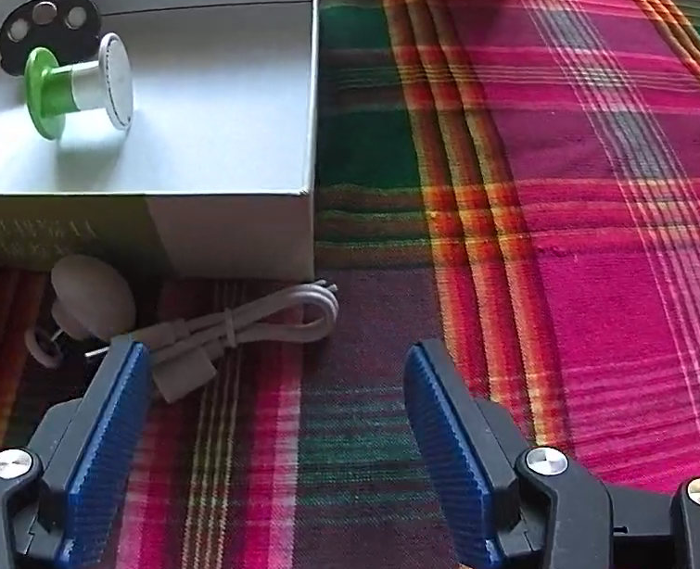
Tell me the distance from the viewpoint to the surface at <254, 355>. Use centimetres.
The surface at <254, 355> sits about 14.2 cm away.

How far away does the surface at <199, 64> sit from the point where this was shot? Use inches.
Its depth is about 8.0 in.

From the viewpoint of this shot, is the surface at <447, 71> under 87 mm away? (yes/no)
no

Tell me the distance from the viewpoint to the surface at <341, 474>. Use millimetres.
Maybe 127 mm.

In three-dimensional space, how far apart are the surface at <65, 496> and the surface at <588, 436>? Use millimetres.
Estimated: 116 mm.

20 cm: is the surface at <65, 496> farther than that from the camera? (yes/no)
no

